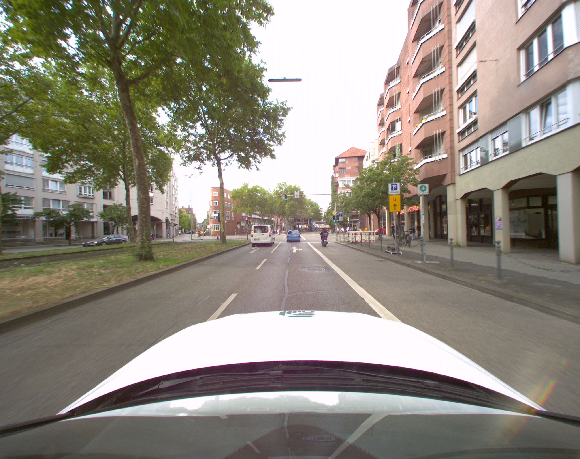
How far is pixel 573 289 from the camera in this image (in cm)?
468

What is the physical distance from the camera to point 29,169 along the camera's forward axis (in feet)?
94.5

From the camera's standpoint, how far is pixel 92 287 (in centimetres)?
535

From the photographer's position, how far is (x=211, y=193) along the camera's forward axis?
260ft

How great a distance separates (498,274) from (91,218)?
41475 millimetres

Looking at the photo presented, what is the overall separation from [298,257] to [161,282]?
21.7 feet

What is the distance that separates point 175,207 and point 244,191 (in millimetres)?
22336

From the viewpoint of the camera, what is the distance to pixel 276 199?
241ft

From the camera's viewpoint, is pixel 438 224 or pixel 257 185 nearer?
pixel 438 224

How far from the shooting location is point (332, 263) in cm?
965

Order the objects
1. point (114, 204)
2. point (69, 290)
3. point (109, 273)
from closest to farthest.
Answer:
1. point (69, 290)
2. point (109, 273)
3. point (114, 204)

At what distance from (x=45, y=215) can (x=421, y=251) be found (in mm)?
40365

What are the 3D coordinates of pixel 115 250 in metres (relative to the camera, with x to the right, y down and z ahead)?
(-14.01, 1.72, 16.99)

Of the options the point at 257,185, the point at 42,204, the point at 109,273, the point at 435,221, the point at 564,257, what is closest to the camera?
the point at 109,273

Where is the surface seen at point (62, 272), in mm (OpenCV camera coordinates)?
(-7419, 1395, 6939)

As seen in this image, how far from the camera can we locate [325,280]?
257 inches

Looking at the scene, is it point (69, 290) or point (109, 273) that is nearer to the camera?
point (69, 290)

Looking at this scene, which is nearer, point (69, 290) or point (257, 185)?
point (69, 290)

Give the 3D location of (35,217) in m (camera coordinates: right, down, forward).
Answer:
(-34.69, -1.47, 29.11)

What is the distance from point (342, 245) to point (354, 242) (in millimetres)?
1360

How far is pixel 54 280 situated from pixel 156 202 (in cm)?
5032

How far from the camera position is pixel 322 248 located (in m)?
16.9

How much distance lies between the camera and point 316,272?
773 cm
